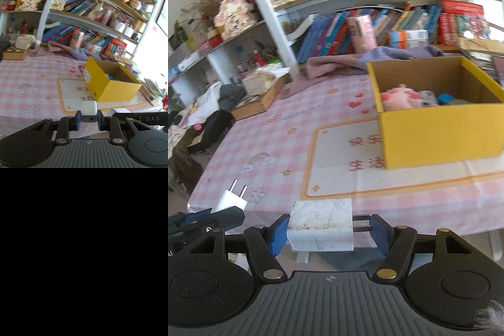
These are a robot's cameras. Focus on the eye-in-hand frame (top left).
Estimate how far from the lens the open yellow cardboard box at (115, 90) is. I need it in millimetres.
395 millimetres
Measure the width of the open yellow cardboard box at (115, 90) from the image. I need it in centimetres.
30.3 centimetres
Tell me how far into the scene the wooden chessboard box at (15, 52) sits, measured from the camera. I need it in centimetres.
39.7 centimetres
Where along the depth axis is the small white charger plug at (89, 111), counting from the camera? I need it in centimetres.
12.5 centimetres
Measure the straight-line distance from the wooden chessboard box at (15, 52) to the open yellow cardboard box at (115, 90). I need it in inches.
22.6 inches
